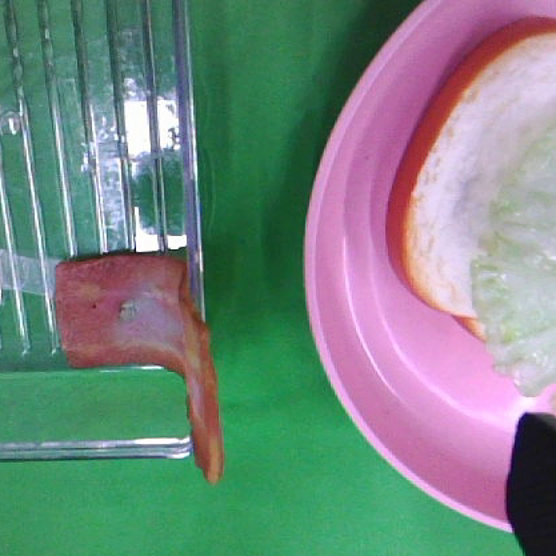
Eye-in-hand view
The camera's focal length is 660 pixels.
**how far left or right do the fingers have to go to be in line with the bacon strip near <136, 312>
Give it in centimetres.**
left 3.8

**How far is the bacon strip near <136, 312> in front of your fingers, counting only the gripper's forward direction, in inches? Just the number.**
4.8

